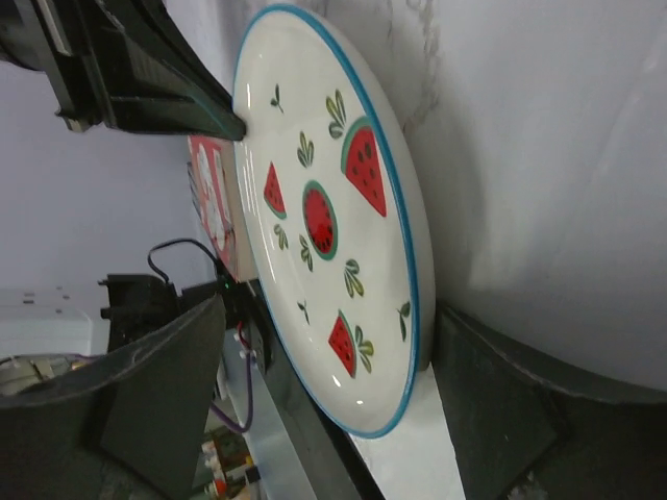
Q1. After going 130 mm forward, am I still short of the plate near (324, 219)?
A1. no

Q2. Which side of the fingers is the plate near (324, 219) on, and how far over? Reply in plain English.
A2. The lateral move that lines the hand up with the plate near (324, 219) is 1 mm left.

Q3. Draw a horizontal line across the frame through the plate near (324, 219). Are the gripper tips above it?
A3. No.

